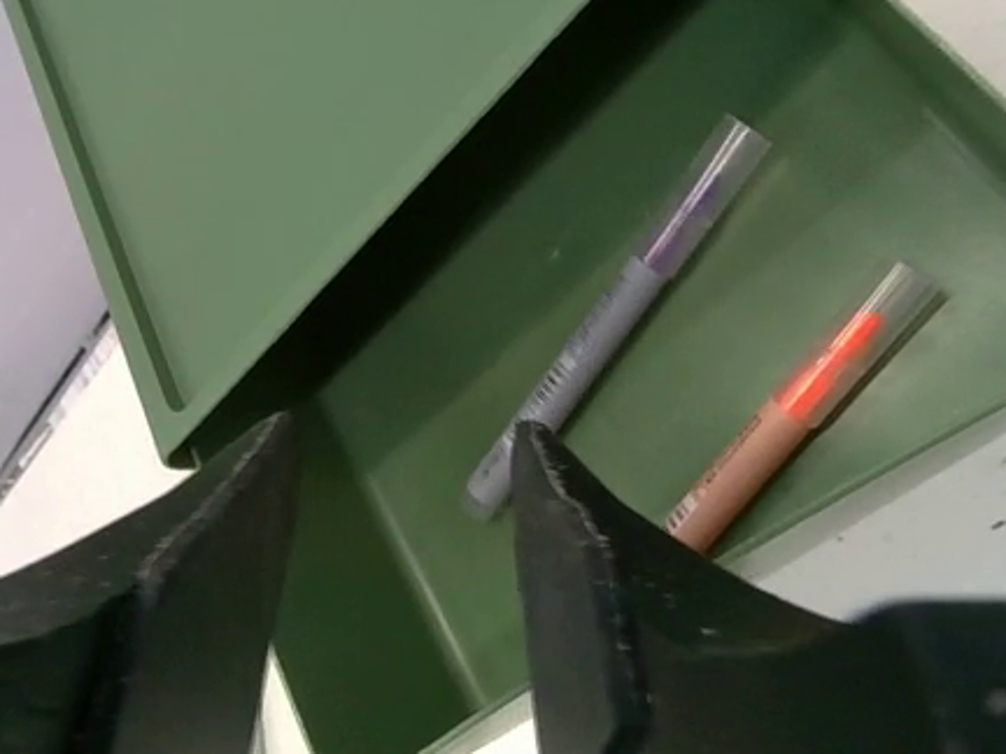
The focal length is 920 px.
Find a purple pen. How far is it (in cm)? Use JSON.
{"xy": [734, 150], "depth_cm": 21.1}
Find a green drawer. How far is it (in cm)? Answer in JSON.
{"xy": [383, 45], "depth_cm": 19.6}
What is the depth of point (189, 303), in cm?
22.8
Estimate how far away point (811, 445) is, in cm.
19.7
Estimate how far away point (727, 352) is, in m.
0.210
